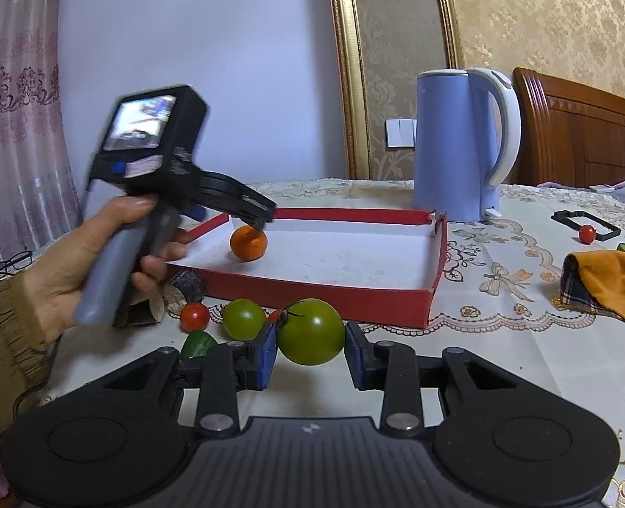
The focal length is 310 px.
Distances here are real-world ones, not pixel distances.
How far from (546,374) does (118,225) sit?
1.028ft

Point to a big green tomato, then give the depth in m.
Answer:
(312, 331), 0.131 m

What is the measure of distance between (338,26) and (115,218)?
939 millimetres

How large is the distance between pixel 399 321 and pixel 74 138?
151.8 centimetres

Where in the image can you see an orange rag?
[611, 284]

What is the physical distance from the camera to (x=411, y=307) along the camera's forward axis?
0.231 metres

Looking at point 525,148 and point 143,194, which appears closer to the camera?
point 143,194

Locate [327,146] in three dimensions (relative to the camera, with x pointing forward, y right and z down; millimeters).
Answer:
(1056, 52, -370)

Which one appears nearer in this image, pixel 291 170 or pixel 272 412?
pixel 272 412

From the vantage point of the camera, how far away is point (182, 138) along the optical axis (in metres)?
0.199

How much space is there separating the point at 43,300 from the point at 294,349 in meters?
0.177

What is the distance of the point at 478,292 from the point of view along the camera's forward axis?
0.270 meters

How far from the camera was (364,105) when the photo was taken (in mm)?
894

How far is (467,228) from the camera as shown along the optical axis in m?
0.414

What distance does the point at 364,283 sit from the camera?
1.022 ft

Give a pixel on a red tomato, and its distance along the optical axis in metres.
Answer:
[195,316], 0.256 metres

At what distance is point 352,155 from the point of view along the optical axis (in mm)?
959

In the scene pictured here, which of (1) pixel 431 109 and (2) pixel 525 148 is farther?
(2) pixel 525 148

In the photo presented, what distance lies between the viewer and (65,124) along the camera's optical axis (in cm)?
103.4

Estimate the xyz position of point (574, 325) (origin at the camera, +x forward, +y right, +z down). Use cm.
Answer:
(19.9, 22.5, 6.2)

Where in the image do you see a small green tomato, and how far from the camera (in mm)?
[244,318], 235 mm
